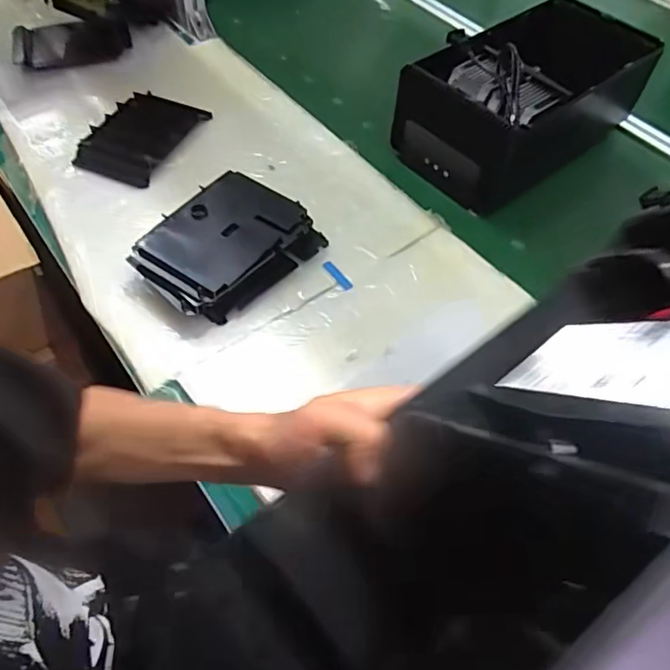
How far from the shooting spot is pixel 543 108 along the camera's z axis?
721 millimetres

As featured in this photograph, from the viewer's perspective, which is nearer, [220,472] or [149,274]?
[220,472]

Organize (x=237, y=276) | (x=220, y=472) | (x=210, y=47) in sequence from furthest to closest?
1. (x=210, y=47)
2. (x=237, y=276)
3. (x=220, y=472)

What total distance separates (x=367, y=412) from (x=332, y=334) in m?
0.353

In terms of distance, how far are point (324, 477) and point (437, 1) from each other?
1204 millimetres

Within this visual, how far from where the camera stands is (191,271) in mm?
610

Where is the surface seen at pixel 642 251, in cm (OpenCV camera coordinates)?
(17.0, -4.6, 30.5)

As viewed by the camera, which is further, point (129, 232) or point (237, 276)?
point (129, 232)

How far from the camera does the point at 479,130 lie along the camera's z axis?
70.9 centimetres

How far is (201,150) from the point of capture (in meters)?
0.822

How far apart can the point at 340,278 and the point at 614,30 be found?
57.7 cm

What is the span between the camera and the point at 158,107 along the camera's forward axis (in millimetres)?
851

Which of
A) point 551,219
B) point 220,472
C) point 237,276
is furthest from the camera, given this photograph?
point 551,219

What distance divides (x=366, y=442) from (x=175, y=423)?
0.502ft

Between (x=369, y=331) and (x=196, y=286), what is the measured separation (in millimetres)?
203

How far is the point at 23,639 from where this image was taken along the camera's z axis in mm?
299

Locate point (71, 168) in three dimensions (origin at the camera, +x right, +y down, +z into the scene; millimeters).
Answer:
(-383, -243, 801)

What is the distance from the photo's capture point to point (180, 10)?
99.9 cm

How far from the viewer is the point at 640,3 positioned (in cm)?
128.0

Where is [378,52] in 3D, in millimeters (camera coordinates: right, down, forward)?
(104, -683, 1330)

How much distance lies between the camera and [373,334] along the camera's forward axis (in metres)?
0.643

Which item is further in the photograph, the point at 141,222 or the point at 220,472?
the point at 141,222

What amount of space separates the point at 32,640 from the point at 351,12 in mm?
1374
